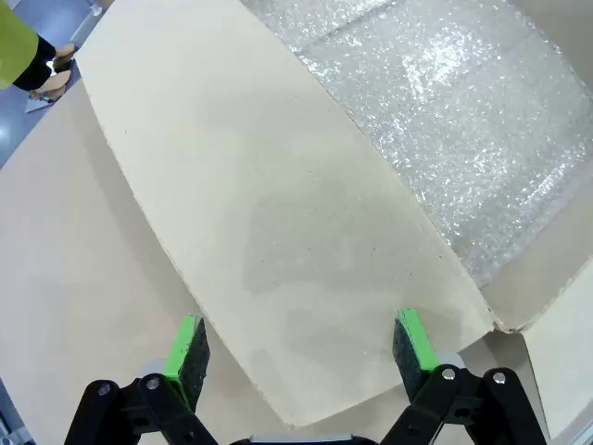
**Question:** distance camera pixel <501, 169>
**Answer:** 223 millimeters

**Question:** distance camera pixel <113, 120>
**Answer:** 195 millimeters

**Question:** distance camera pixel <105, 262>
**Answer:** 266 millimeters

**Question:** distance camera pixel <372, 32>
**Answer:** 248 millimeters

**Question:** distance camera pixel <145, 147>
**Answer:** 186 millimeters

